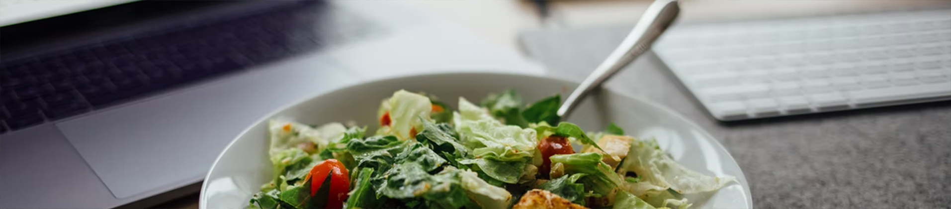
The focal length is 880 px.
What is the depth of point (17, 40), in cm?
51.8
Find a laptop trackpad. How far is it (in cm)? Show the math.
Position in the image: (188, 125)
Endpoints: (88, 161), (339, 67)
Span in the image = √((339 - 88)² + (161 - 67)²) = 268 px
True span ≈ 13.5 cm
Depth = focal length · true span / span in the image = 880 · 13.5 / 268 = 44.3 cm
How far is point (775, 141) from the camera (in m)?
0.463
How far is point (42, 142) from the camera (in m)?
0.421
